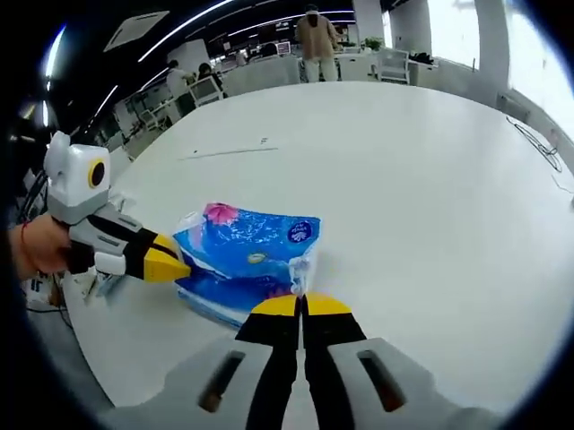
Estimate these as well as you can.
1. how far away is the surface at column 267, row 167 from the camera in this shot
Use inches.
The surface at column 267, row 167 has a depth from the camera of 11.9 in.
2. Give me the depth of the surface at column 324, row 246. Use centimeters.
The camera is separated from the surface at column 324, row 246 by 19.0 cm.
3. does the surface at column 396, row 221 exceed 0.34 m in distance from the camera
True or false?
false
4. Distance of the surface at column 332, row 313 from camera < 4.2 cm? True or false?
false
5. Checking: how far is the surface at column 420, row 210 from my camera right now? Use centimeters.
Measured from the camera, the surface at column 420, row 210 is 19.5 cm away.
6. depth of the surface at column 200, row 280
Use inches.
The surface at column 200, row 280 is at a depth of 5.8 in.
